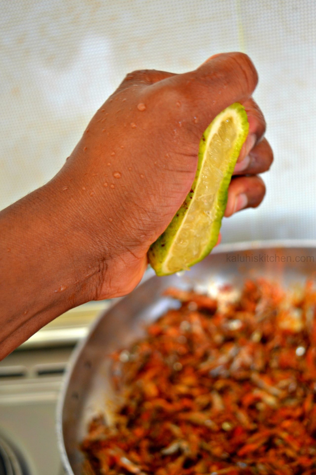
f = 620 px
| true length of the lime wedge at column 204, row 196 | 6.3 centimeters. |
